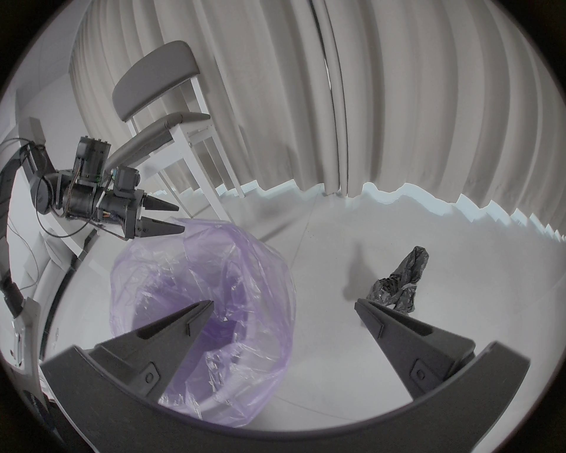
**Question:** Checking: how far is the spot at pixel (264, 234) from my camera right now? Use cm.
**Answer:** Somewhere near 56.9 cm.

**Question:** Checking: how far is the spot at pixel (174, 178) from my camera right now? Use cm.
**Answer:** Somewhere near 99.5 cm.

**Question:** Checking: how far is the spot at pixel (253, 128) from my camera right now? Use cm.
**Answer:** Somewhere near 55.0 cm.

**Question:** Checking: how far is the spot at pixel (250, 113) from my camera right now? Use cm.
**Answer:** Somewhere near 50.9 cm.

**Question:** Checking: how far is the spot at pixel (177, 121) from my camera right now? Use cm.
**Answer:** Somewhere near 22.9 cm.

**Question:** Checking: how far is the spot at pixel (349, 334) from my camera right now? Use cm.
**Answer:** Somewhere near 28.0 cm.

